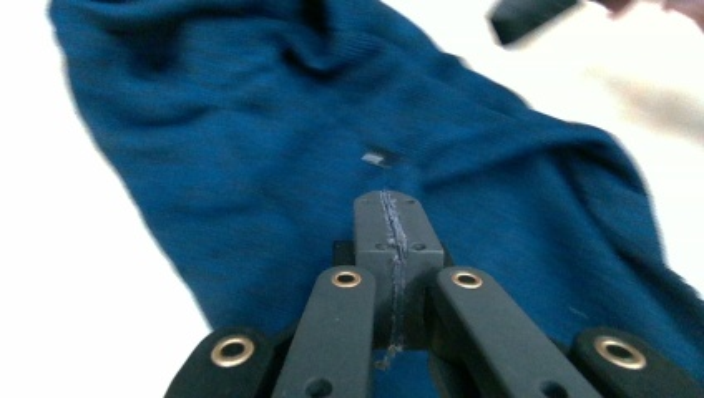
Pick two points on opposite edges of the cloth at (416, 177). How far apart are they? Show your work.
Real span ~ 27.9 cm
Edges: (97, 142), (649, 203)
Apparent span = sqrt((649 - 97)**2 + (203 - 142)**2) = 555 px
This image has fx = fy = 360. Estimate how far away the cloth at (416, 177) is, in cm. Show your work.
Distance = focal length * real span / apparent span = 360 * 27.9 / 555 = 18.1 cm
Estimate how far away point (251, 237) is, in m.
0.157
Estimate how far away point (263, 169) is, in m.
0.175
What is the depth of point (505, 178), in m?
0.189
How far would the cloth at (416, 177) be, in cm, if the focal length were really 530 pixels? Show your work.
Distance = focal length * real span / apparent span = 530 * 27.9 / 555 = 26.6 cm
